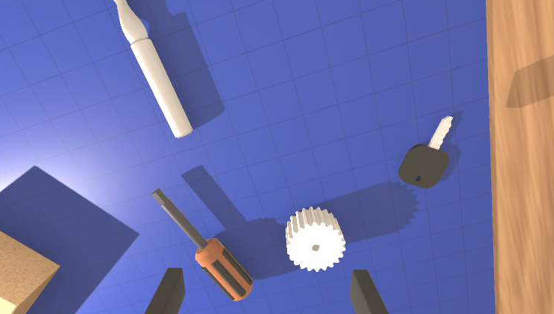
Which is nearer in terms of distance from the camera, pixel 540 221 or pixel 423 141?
pixel 423 141

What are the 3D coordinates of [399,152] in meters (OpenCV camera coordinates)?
(0.081, -0.003, 0.180)

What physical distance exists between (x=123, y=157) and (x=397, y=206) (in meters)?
0.195

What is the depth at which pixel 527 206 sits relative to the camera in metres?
0.196

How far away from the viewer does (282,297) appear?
0.720 ft

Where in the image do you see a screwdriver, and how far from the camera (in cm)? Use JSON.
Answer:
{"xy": [211, 255], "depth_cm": 18.2}

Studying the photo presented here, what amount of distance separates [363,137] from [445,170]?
0.204ft

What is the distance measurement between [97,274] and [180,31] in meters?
0.199

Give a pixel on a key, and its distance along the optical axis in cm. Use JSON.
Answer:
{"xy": [426, 160], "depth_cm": 17.9}

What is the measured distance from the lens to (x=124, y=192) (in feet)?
0.616

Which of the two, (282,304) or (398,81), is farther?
(282,304)

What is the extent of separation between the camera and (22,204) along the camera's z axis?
190 millimetres

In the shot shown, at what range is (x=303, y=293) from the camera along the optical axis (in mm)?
218

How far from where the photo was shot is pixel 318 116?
0.565 feet

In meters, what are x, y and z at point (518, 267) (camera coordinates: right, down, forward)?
(0.188, 0.086, 0.213)

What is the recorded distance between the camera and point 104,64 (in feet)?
0.527

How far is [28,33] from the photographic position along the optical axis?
154mm

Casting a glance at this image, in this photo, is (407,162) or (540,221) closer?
(407,162)

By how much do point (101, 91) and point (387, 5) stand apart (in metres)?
0.176

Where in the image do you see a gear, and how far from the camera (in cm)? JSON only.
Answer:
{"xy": [313, 233], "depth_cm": 17.5}
